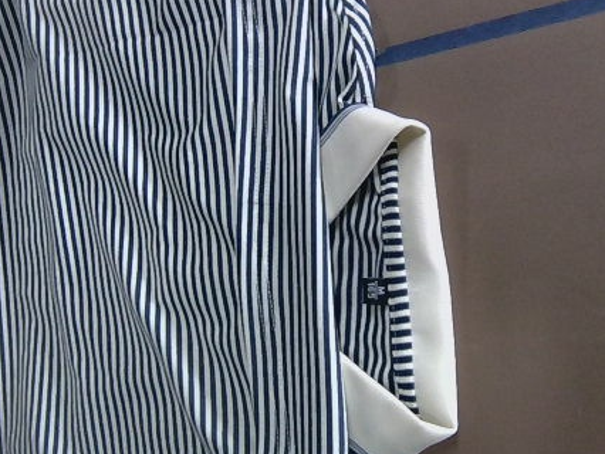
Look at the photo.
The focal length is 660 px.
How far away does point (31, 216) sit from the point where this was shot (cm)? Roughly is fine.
About 46 cm from the camera.
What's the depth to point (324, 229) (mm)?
Roughly 348 mm.
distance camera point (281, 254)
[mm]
Maybe 360 mm.
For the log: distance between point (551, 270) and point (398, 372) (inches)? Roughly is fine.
4 in
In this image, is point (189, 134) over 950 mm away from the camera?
no
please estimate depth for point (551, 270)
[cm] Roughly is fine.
31 cm from the camera.
